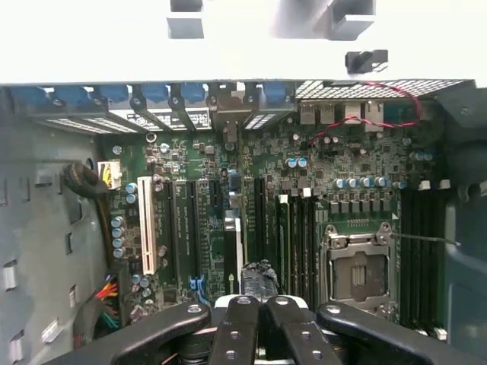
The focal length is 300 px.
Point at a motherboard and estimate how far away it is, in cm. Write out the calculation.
Position in the image: (205, 205)
Edges: (110, 212), (401, 213)
Size in the image = √((401 - 110)² + (213 - 212)²) = 291 px
Actual size ≈ 27.6 cm
Distance from the camera = focal length · actual size / size in the image = 300 · 27.6 / 291 = 28.5 cm
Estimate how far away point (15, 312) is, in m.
0.15
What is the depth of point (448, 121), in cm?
28.4
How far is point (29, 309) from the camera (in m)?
0.17
